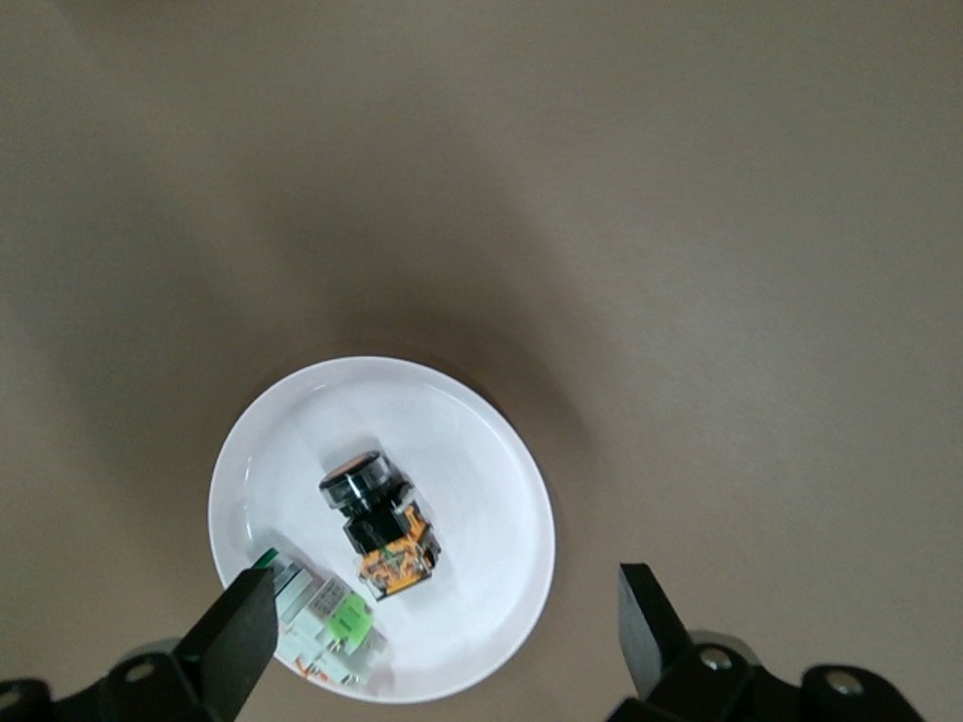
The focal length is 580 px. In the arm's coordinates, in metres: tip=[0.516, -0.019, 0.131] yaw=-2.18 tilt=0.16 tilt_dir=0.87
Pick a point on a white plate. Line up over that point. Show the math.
White plate: pixel (482, 465)
Where the gripper would land: (503, 455)
Gap right in the picture: about -0.010 m
Gap up in the picture: about -0.006 m
Picture right, in the arm's axes = (cos(yaw), sin(yaw)) = (cos(-2.18), sin(-2.18)) = (-0.572, -0.820)
Picture up, in the arm's axes = (-sin(yaw), cos(yaw)) = (0.820, -0.572)
Move = gap right * picture right + gap up * picture up = -0.010 * (-0.572, -0.820) + (-0.006) * (0.820, -0.572) = (0.001, 0.012) m
Target = tip + move = (0.516, -0.019) + (0.001, 0.012) = (0.517, -0.007) m
Length of the move = sqrt(0.001^2 + 0.012^2) = 0.012 m
Lined up before moving (within 0.02 m)? 0.012 < 0.02, so yes
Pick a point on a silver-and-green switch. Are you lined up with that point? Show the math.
Silver-and-green switch: pixel (324, 626)
Where the gripper would land: (503, 455)
Gap right in the picture: about -0.089 m
Gap up in the picture: about -0.085 m
Picture right, in the arm's axes = (cos(yaw), sin(yaw)) = (cos(-2.18), sin(-2.18)) = (-0.572, -0.820)
Picture up, in the arm's axes = (-sin(yaw), cos(yaw)) = (0.820, -0.572)
Move = gap right * picture right + gap up * picture up = -0.089 * (-0.572, -0.820) + (-0.085) * (0.820, -0.572) = (-0.019, 0.122) m
Target = tip + move = (0.516, -0.019) + (-0.019, 0.122) = (0.497, 0.103) m
Length of the move = sqrt((-0.019)^2 + 0.122^2) = 0.123 m
Lined up (within 0.02 m)? 0.123 >= 0.02, so no
